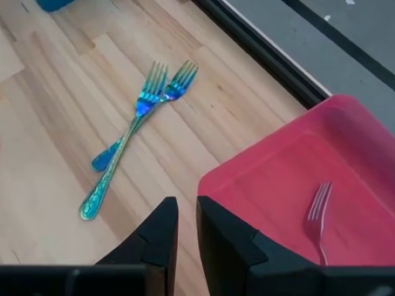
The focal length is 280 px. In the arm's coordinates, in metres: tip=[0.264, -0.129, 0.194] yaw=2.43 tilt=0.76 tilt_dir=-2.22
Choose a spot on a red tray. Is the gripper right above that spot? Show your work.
Red tray: pixel (374, 165)
Where the gripper would land: (184, 250)
Error right in the picture ~ 0.200 m
Error up in the picture ~ 0.080 m
Picture right, in the arm's axes = (cos(yaw), sin(yaw)) = (cos(2.43), sin(2.43)) = (-0.757, 0.653)
Picture up, in the arm's axes = (-sin(yaw), cos(yaw)) = (-0.653, -0.757)
Move = error right * picture right + error up * picture up = 0.200 * (-0.757, 0.653) + 0.080 * (-0.653, -0.757) = (-0.204, 0.070) m
Target = tip + move = (0.264, -0.129) + (-0.204, 0.070) = (0.060, -0.059) m
Distance to move = sqrt((-0.204)**2 + 0.070**2) = 0.216 m
Lined up (within 0.02 m)? 0.216 >= 0.02, so no
